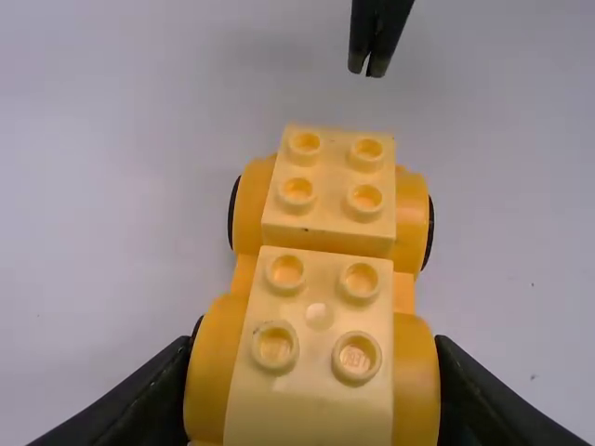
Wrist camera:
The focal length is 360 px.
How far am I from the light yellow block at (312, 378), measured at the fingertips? I estimate 2.6 centimeters.
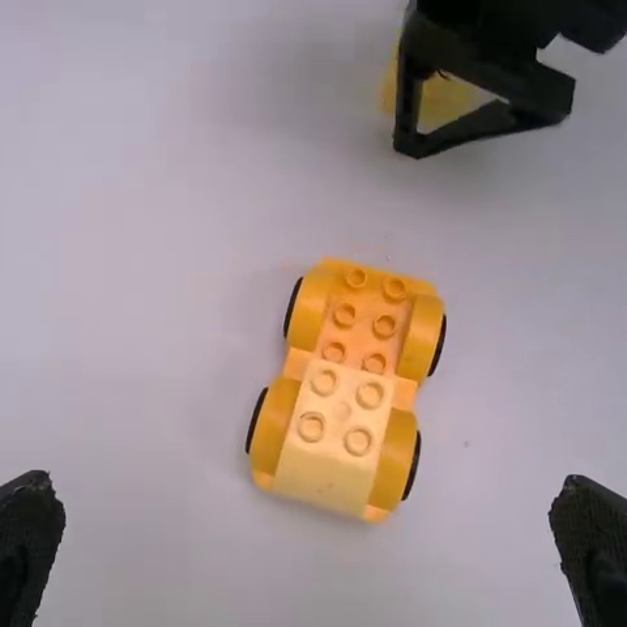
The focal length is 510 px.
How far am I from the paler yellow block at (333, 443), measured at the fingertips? I estimate 7.4 centimeters.
